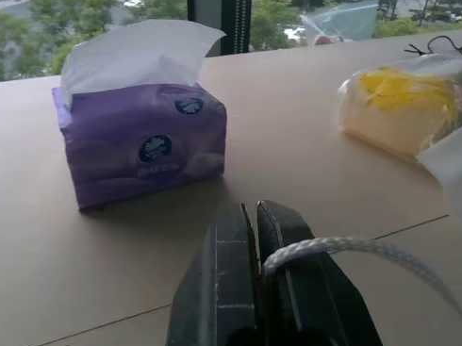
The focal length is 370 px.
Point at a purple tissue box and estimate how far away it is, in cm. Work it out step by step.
Location: (140, 137)
Edges: (61, 128), (208, 92)
Apparent size = √((208 - 61)² + (128 - 92)²) = 151 px
Actual size ≈ 10.7 cm
Depth = focal length × actual size / apparent size = 370 × 10.7 / 151 = 26.2 cm
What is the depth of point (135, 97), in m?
0.265
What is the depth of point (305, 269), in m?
0.067
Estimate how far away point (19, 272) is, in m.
0.218
